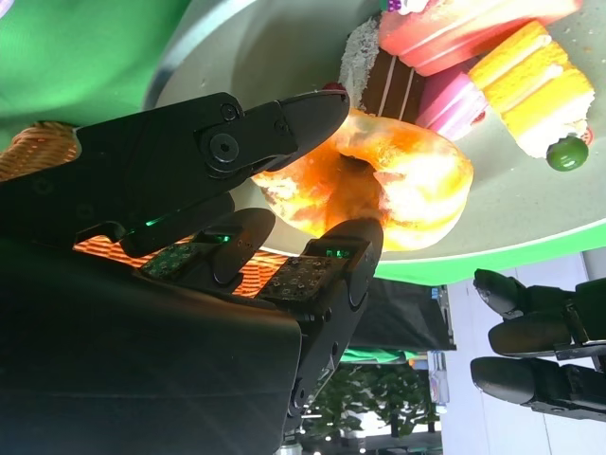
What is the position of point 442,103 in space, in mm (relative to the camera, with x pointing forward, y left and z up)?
(156, -58, 52)

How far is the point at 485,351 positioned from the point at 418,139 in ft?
9.218

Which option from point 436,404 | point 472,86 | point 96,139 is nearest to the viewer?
point 96,139

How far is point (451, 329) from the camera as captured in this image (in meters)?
1.169

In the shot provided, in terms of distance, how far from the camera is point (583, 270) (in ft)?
7.155

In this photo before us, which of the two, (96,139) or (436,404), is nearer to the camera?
(96,139)

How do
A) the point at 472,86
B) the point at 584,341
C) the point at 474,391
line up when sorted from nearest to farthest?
the point at 472,86, the point at 584,341, the point at 474,391

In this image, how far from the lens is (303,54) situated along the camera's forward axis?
178 mm

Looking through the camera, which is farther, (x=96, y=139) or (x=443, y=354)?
(x=443, y=354)

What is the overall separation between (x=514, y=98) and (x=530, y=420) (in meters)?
2.602

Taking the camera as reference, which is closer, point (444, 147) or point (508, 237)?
point (444, 147)

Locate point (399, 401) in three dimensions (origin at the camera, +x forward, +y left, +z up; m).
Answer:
(4.794, -1.198, -2.291)

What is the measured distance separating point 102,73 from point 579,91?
222 millimetres

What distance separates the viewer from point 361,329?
1.033 m

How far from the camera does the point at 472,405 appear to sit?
98.65 inches

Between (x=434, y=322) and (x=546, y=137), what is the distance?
1.104 meters

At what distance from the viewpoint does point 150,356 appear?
0.052 meters

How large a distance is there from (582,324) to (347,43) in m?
0.183

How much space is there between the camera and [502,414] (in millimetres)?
2284

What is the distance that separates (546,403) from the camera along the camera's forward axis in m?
0.193

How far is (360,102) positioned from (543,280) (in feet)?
8.800

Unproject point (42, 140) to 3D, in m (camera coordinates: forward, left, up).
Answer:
(0.241, 0.176, 0.057)

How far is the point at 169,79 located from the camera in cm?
9.8
